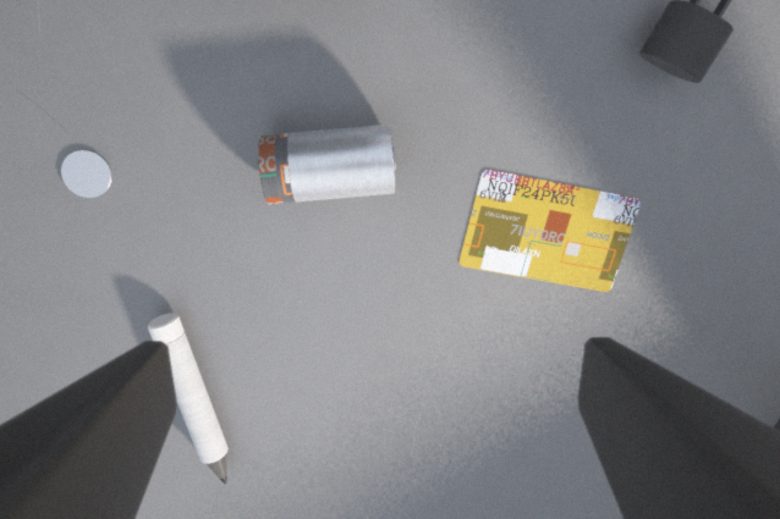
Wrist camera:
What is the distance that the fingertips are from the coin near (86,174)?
I estimate 243 mm.

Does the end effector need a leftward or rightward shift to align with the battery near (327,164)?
Left, no doubt.

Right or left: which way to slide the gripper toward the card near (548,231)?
Right, that's it.

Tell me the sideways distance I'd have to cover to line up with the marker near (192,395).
Maybe 98 mm left.

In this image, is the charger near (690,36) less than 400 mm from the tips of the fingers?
Yes

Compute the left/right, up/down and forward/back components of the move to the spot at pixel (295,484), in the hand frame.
The move is 47 mm left, 209 mm down and 190 mm forward.

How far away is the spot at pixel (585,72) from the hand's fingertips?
Something like 233 mm.

